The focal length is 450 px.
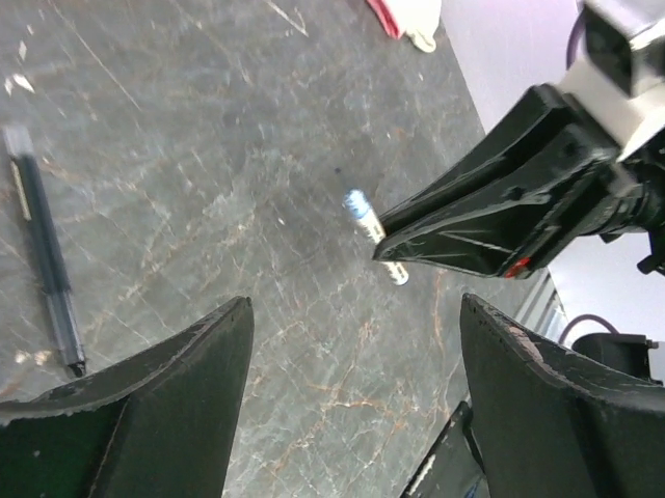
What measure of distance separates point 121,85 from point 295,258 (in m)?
0.148

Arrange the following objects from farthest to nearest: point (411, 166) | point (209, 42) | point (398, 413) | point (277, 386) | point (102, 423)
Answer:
point (411, 166)
point (398, 413)
point (209, 42)
point (277, 386)
point (102, 423)

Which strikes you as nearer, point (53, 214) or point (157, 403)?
point (157, 403)

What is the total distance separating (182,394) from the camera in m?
0.091

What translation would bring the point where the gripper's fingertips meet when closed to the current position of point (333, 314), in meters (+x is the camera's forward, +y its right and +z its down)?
(0.183, -0.007, 0.029)

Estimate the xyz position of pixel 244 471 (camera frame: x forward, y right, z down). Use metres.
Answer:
(0.251, -0.048, 0.124)

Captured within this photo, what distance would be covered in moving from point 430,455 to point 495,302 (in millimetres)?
233

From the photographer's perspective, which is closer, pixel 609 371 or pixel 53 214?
pixel 609 371

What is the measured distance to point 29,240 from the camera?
205 millimetres

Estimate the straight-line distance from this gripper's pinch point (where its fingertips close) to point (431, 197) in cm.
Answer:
12.0

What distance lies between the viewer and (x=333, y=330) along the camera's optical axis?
1.075 feet

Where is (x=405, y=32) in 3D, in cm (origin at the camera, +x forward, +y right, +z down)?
(54.1, 9.0, -26.4)

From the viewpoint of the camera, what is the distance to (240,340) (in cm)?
13.3

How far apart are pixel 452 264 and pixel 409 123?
0.895 feet

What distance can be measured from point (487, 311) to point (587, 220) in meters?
0.152

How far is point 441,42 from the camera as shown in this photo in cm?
62.3

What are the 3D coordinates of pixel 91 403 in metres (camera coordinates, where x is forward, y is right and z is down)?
(0.070, -0.036, 0.023)

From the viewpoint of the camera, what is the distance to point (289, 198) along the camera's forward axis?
12.97 inches

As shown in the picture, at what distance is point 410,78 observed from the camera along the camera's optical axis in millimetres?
524

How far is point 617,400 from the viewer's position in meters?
0.062

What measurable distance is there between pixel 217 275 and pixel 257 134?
0.111 metres

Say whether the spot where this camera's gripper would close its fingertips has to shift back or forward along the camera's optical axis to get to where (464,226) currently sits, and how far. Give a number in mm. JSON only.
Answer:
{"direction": "forward", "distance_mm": 99}

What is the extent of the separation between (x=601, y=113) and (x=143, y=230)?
0.806ft

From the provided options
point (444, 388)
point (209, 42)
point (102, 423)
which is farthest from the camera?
point (444, 388)

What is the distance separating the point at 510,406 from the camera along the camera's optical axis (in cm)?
9.6

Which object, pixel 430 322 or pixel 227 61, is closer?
pixel 227 61

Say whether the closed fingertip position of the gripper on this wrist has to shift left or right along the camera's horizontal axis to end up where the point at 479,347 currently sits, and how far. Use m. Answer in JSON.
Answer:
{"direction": "right", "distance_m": 0.033}
